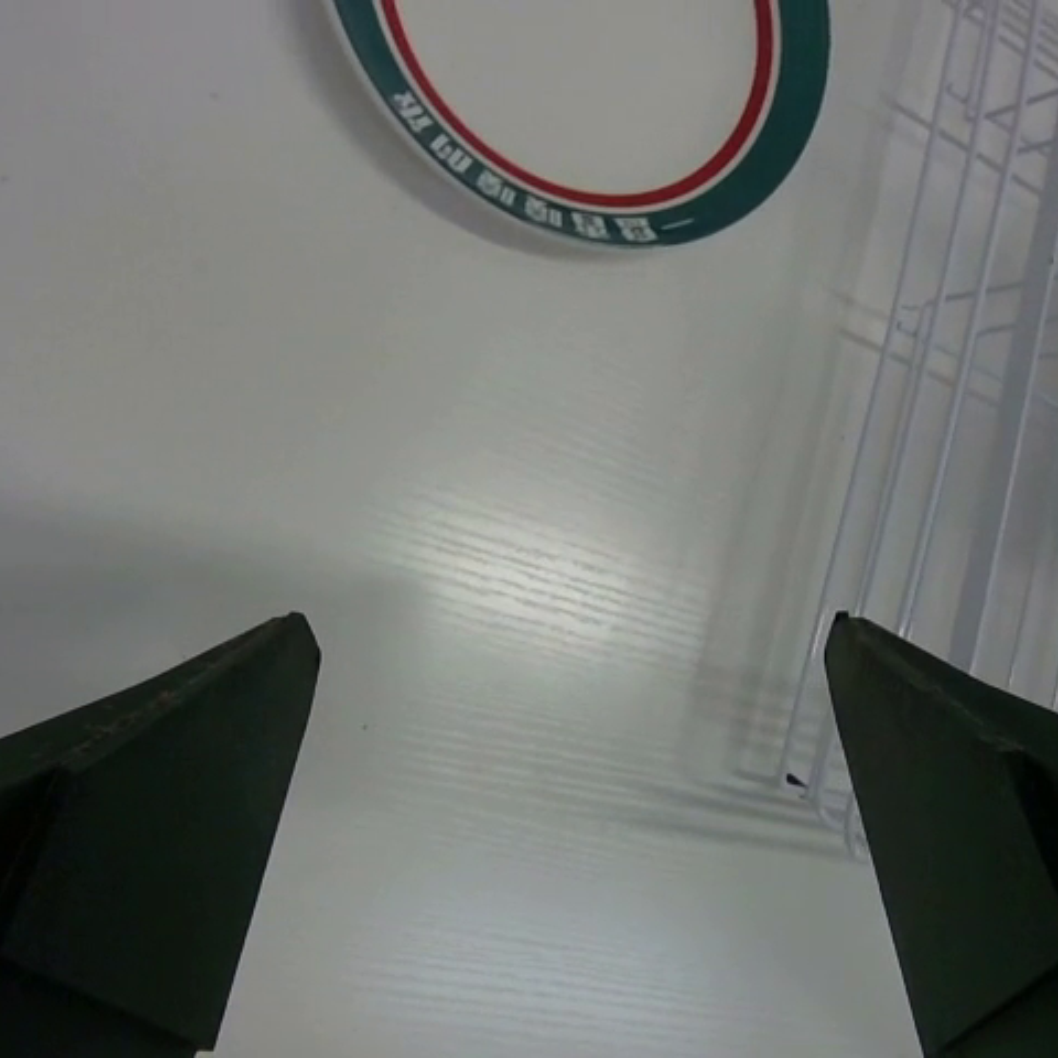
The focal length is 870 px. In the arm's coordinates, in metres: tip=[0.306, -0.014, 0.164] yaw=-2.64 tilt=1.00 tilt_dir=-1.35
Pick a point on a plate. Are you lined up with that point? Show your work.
Plate: pixel (613, 122)
Where the gripper would land if lowered vertically: (402, 618)
Error right in the picture: about 0.074 m
Error up in the picture: about 0.184 m
Picture right, in the arm's axes = (cos(yaw), sin(yaw)) = (cos(-2.64), sin(-2.64)) = (-0.877, -0.481)
Picture up, in the arm's axes = (-sin(yaw), cos(yaw)) = (0.481, -0.877)
Move = error right * picture right + error up * picture up = 0.074 * (-0.877, -0.481) + 0.184 * (0.481, -0.877) = (0.024, -0.197) m
Target = tip + move = (0.306, -0.014) + (0.024, -0.197) = (0.330, -0.211) m
Length of the move = sqrt(0.024^2 + (-0.197)^2) = 0.198 m
Lined up (within 0.02 m)? 0.198 >= 0.02, so no
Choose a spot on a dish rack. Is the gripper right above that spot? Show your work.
Dish rack: pixel (1030, 530)
Where the gripper would land if lowered vertically: (402, 618)
Error right in the picture: about 0.295 m
Error up in the picture: about 0.037 m
Picture right, in the arm's axes = (cos(yaw), sin(yaw)) = (cos(-2.64), sin(-2.64)) = (-0.877, -0.481)
Picture up, in the arm's axes = (-sin(yaw), cos(yaw)) = (0.481, -0.877)
Move = error right * picture right + error up * picture up = 0.295 * (-0.877, -0.481) + 0.037 * (0.481, -0.877) = (-0.241, -0.174) m
Target = tip + move = (0.306, -0.014) + (-0.241, -0.174) = (0.065, -0.188) m
Length of the move = sqrt((-0.241)^2 + (-0.174)^2) = 0.297 m
Lined up (within 0.02 m)? 0.297 >= 0.02, so no
